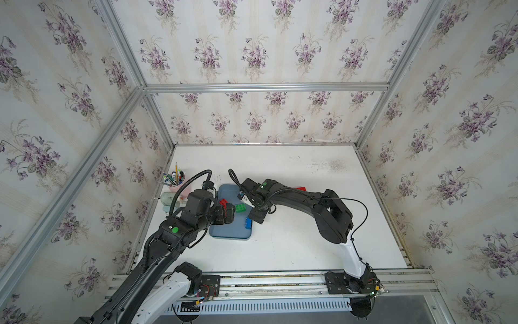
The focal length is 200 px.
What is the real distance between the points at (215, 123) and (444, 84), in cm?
104.4
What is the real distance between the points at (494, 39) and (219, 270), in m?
1.18
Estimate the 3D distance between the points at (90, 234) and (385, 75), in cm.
139.3
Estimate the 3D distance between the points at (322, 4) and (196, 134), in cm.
89.5
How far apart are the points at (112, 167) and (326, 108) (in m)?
1.07
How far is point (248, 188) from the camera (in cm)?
74.5
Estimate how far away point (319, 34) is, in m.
0.84
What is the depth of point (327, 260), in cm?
81.8
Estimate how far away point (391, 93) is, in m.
0.98
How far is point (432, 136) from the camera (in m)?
0.78
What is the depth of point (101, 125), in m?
0.73
